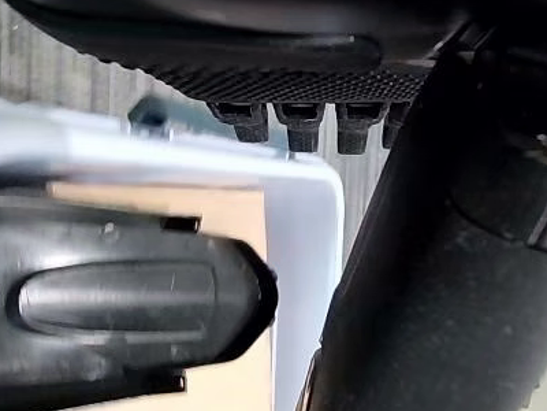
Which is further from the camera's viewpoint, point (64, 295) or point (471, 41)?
point (64, 295)

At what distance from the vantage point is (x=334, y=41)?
0.204 feet

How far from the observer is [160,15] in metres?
0.063

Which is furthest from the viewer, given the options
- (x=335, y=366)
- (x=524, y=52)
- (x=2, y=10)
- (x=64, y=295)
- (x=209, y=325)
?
(x=2, y=10)

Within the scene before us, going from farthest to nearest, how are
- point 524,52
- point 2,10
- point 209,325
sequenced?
point 2,10, point 209,325, point 524,52

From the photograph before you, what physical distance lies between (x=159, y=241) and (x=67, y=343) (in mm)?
99

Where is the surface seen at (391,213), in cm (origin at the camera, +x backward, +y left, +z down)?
(-7.1, -2.1, 0.2)

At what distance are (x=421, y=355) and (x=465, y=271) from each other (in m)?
0.018

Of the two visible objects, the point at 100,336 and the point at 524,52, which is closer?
the point at 524,52

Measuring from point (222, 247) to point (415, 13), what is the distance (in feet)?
1.267

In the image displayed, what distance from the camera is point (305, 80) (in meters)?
0.088

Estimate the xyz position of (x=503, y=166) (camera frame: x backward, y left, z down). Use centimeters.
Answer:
(-5.4, -3.2, -0.5)

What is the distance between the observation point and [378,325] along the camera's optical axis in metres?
0.073

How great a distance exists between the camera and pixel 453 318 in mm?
65

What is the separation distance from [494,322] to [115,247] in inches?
13.49

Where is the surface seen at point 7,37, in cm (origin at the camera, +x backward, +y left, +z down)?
(-62.8, 37.0, -23.6)

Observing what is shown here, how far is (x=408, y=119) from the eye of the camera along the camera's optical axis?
7.1 centimetres

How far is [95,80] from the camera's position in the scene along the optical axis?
2.374 feet

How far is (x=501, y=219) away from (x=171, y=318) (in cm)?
37.3

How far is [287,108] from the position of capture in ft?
0.438

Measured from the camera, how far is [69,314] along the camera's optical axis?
34.4 centimetres

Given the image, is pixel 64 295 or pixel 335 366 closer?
pixel 335 366

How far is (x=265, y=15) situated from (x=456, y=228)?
42 mm
